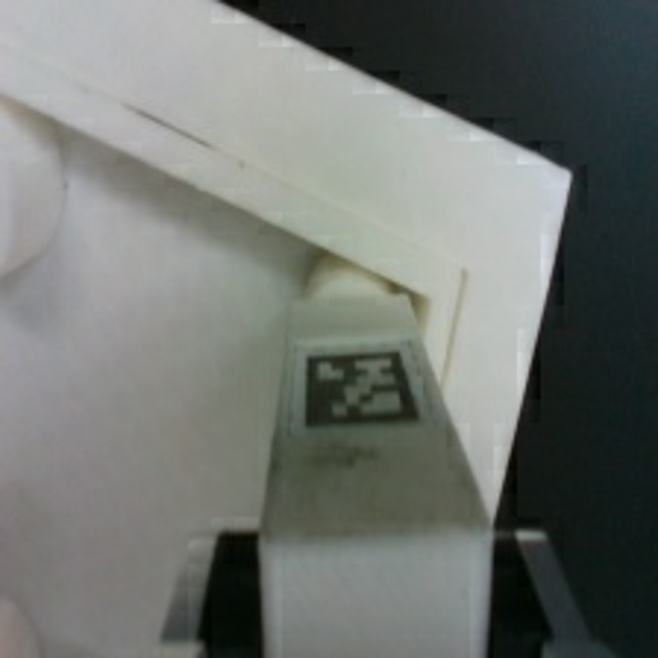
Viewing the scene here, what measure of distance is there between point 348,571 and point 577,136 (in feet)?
0.39

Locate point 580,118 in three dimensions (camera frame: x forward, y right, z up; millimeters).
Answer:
(140, 74, 35)

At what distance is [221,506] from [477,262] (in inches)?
4.09

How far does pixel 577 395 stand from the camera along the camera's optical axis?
154 mm

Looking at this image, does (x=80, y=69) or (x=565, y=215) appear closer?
(x=80, y=69)

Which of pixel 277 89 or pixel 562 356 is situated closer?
pixel 277 89

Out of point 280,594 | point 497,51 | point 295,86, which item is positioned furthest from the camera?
point 497,51

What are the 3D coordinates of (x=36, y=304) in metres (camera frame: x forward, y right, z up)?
(0.162, -0.104, 0.004)

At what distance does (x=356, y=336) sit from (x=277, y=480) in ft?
0.11

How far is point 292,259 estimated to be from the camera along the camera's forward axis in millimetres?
152

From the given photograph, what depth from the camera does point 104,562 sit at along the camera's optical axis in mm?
178

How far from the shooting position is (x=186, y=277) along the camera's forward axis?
0.513 ft

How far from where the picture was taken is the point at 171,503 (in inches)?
6.76

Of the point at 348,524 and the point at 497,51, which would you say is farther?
the point at 497,51

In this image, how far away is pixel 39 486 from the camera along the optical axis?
0.17 m

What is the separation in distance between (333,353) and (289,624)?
3.6cm

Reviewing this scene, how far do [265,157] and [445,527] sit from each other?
78 millimetres

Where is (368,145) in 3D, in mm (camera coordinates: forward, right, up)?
(118, 9, 26)

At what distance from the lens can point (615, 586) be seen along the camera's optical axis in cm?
16.4

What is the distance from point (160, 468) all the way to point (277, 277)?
61 mm

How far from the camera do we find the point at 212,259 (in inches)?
6.08

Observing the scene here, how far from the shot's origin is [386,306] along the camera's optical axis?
0.12m

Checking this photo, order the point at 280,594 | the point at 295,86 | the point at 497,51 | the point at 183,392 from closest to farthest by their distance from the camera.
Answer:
the point at 280,594 → the point at 295,86 → the point at 497,51 → the point at 183,392
